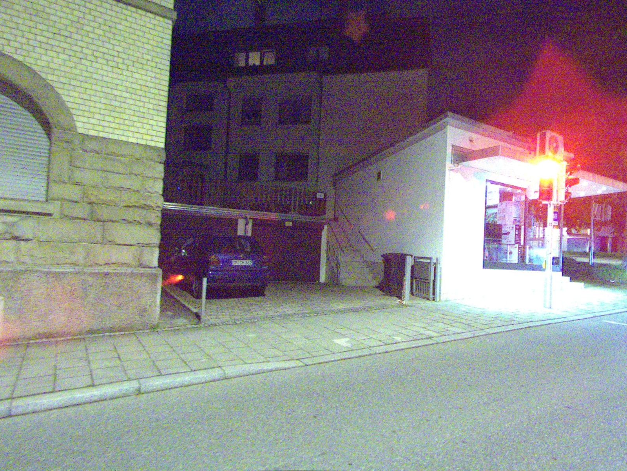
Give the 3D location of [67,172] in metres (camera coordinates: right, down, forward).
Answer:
(-3.36, -0.82, 5.17)

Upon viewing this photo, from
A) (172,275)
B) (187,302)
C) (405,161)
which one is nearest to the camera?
(187,302)

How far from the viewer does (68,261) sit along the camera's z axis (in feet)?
17.0

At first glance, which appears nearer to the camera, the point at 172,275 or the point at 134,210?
the point at 134,210

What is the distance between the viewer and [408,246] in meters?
10.7

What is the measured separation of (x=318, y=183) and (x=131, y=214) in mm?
12759

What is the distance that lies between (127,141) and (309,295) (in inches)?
197

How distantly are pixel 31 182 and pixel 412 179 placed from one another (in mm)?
8573

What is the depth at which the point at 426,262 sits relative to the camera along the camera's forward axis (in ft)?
30.6

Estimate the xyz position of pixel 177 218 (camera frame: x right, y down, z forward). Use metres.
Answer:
(-4.36, -0.52, 12.23)

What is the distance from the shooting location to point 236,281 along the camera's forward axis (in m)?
8.31

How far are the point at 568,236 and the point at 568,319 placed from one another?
4890cm

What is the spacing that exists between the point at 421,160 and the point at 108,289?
794 cm

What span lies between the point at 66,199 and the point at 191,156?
49.0 feet

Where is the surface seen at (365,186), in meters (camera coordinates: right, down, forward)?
(1.82, -1.66, 13.73)

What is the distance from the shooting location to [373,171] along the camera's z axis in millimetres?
13132

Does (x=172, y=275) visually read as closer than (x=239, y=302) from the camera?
No

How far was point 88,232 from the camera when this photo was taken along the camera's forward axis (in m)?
5.29

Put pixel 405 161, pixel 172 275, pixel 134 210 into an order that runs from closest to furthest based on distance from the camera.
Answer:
pixel 134 210
pixel 172 275
pixel 405 161

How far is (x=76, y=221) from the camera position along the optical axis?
5.21 metres

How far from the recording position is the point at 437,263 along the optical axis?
9.32 m

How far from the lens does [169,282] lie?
1008 cm
